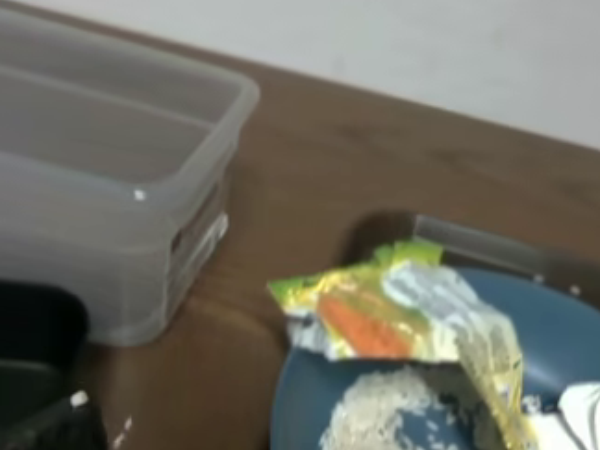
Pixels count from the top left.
From where the picture was taken, the spot at (13, 199) is about 253 mm away.
The camera's distance to the plate-bowl at (349, 380) comes out to 282 mm.
Looking at the spot at (262, 317) and the spot at (591, 217), the camera sits closer to the spot at (262, 317).
